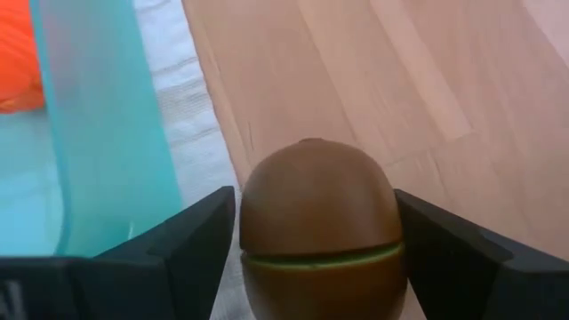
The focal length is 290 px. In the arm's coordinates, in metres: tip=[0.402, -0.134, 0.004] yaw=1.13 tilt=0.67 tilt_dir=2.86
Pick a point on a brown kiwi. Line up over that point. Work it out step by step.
Brown kiwi: at (317, 209)
Going straight down, the gripper lands at: (311, 207)
Error right in the picture ≈ 0.002 m
Error up in the picture ≈ -0.005 m
Picture right, in the arm's axes = (cos(yaw), sin(yaw)) = (cos(1.13), sin(1.13)) = (0.427, 0.904)
Picture up, in the arm's axes = (-sin(yaw), cos(yaw)) = (-0.904, 0.427)
Move = error right × picture right + error up × picture up = 0.002 × (0.427, 0.904) + (-0.005) × (-0.904, 0.427) = (0.005, 0.000) m
Goal = tip + move = (0.402, -0.134) + (0.005, 0.000) = (0.407, -0.134) m
Length of the move = √(0.005² + 0.000²) = 0.005 m
Lined up before the move (within 0.02 m)? 0.005 < 0.02, so yes
